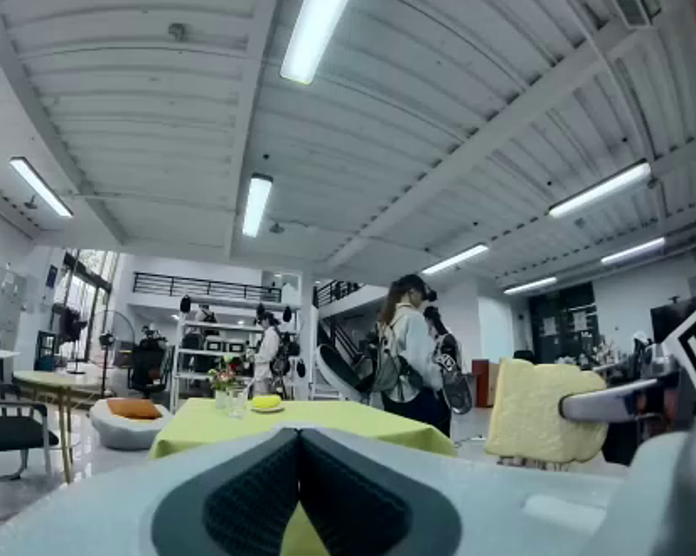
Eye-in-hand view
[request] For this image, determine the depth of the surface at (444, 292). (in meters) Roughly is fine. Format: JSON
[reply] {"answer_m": 6.34}
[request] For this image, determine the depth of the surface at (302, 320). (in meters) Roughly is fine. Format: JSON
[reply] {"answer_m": 4.39}
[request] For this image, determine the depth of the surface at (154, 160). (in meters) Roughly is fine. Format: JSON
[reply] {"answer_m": 2.11}
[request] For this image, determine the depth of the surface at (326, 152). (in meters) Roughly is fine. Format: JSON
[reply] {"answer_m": 2.43}
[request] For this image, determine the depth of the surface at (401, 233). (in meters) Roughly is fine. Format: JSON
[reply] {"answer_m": 4.03}
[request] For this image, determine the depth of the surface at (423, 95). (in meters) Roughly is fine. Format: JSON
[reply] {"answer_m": 1.86}
